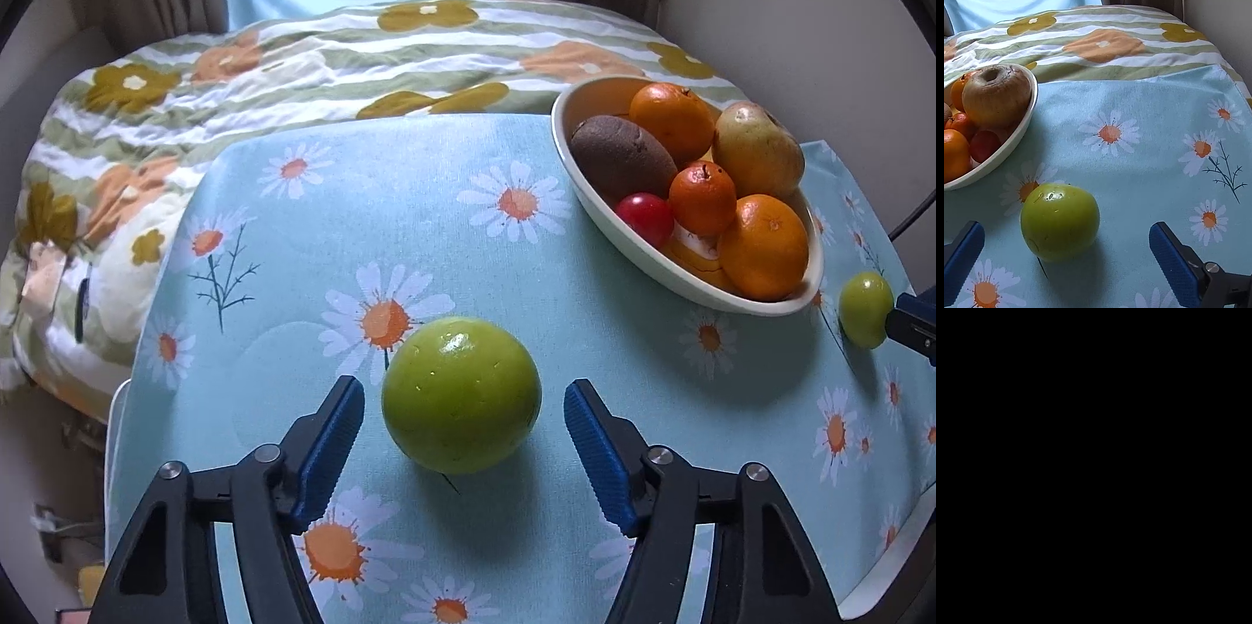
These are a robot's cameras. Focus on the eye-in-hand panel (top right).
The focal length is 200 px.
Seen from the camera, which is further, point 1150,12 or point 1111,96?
point 1150,12

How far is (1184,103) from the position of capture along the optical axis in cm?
22.6

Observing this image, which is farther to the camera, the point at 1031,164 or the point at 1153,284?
the point at 1031,164

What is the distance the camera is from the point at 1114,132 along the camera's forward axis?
20.5 cm

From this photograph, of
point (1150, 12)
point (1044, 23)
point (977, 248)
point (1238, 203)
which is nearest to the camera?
point (977, 248)

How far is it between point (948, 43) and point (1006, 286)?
139.0 cm

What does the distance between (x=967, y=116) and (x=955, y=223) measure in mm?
119

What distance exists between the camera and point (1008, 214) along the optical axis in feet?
0.52

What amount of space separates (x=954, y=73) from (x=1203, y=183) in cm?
95.3

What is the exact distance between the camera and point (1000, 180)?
179 mm

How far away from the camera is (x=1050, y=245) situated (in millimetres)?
108

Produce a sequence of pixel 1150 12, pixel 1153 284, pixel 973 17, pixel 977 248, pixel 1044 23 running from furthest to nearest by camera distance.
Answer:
pixel 973 17
pixel 1150 12
pixel 1044 23
pixel 1153 284
pixel 977 248

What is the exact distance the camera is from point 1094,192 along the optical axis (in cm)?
17.0

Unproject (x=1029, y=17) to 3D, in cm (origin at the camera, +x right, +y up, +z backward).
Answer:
(-33.3, 74.7, -87.0)

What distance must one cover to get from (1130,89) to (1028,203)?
18.5 cm

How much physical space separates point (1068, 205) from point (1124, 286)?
7.9cm

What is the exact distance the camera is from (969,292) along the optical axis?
0.12 m

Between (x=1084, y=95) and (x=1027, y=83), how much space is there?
7.7 centimetres

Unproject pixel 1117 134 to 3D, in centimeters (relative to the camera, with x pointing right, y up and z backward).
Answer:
(2.0, 2.0, -20.3)

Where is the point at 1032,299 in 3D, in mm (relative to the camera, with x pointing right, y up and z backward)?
(-46, -111, -120)

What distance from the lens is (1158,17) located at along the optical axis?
2.749ft

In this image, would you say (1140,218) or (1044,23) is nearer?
(1140,218)

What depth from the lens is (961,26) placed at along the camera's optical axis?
1.07 meters
